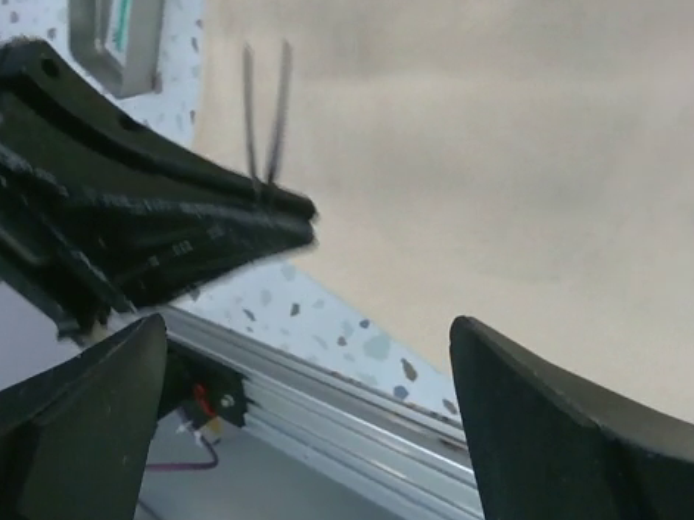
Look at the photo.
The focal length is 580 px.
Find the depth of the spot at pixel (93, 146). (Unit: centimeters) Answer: About 19.1 cm.
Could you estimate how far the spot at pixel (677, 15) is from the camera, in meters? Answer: About 0.247 m.
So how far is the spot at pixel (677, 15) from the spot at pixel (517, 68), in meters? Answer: About 0.071 m.
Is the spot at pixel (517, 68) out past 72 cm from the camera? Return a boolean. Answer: False
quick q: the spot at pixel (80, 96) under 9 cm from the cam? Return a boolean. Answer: False
